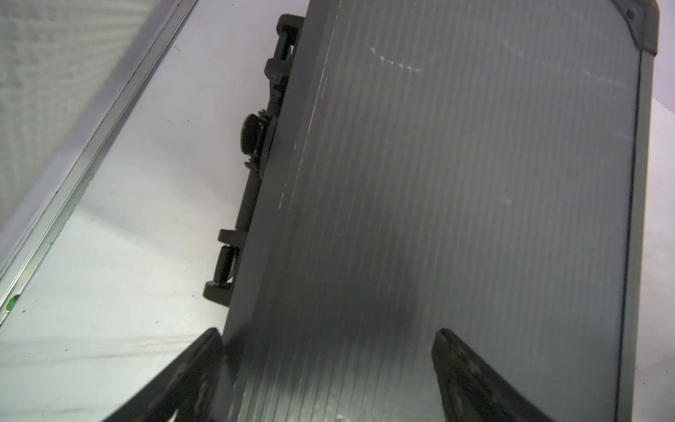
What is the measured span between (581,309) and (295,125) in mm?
167

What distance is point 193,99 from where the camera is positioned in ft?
0.637

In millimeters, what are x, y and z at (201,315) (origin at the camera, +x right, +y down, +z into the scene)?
(-101, 78, 182)

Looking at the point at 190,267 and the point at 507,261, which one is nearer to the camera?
the point at 507,261

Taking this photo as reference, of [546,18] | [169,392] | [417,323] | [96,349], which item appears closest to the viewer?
[169,392]

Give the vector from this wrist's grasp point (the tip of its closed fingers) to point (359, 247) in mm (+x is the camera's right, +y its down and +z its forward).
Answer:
(11, -34, 9)

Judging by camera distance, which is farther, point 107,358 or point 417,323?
point 107,358

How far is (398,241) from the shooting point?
108mm

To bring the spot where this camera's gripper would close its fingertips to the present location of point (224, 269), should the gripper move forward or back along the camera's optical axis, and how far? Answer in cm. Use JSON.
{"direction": "forward", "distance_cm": 2.8}

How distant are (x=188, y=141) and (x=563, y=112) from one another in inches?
9.92

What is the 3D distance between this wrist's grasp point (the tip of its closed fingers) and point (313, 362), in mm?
11

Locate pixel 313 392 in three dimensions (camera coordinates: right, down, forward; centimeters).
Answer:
(-0.8, 6.9, 9.5)

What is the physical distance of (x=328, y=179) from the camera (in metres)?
0.105

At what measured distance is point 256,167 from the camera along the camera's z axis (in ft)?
0.386

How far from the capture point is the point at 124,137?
183 mm

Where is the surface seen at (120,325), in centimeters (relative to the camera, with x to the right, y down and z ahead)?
(-15.5, 8.0, 17.2)

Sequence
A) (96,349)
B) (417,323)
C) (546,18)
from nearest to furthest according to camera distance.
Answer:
(417,323) → (546,18) → (96,349)

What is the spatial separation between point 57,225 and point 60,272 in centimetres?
3.2

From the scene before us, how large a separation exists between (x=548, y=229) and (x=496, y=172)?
0.039 metres

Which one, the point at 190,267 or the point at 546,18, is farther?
the point at 190,267

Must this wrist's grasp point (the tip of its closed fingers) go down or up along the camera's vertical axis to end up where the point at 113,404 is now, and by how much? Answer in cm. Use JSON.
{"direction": "down", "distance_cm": 8.1}

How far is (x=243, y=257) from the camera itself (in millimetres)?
108

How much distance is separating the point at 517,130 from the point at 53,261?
0.310m

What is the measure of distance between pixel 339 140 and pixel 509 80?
0.331 feet

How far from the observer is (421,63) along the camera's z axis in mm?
119

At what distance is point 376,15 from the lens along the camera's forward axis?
117 millimetres

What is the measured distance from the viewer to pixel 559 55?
0.443ft
